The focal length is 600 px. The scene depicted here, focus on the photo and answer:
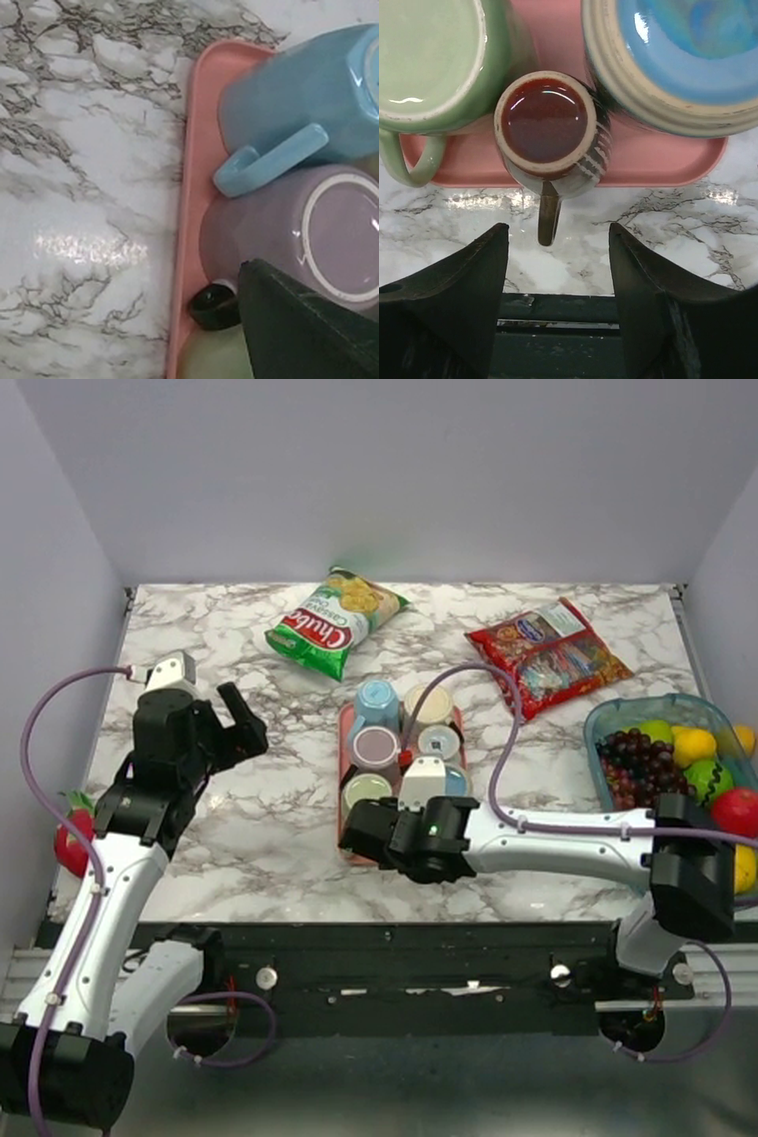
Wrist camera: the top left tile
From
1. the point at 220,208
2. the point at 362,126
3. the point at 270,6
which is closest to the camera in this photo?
the point at 362,126

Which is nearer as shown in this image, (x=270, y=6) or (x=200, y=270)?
(x=200, y=270)

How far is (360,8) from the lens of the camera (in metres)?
0.497

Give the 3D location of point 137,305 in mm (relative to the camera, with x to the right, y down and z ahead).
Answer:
(-33, 72, 365)

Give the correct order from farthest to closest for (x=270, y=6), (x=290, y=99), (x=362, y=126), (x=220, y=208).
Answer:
(x=270, y=6), (x=220, y=208), (x=290, y=99), (x=362, y=126)

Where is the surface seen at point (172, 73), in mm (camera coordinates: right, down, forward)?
(-13, -77, 401)

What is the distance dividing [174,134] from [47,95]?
8.9 centimetres

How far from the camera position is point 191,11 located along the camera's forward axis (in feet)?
1.365

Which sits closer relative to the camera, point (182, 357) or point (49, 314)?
point (49, 314)

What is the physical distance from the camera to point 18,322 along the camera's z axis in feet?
1.074

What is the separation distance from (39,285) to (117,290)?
49 millimetres

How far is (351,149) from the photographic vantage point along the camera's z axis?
0.349 m

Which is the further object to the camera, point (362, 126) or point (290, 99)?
point (290, 99)

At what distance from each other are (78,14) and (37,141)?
0.292ft

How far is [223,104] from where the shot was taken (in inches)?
16.02

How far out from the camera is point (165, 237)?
1.253 ft

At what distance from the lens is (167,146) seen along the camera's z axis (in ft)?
1.285

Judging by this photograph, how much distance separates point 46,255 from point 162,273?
0.077 m

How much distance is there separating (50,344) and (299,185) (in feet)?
0.546

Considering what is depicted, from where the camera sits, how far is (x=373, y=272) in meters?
0.344

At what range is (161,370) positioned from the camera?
36.7cm

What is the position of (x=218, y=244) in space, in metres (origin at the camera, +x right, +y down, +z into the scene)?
(0.017, 0.034, 0.373)

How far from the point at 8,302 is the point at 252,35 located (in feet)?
0.836
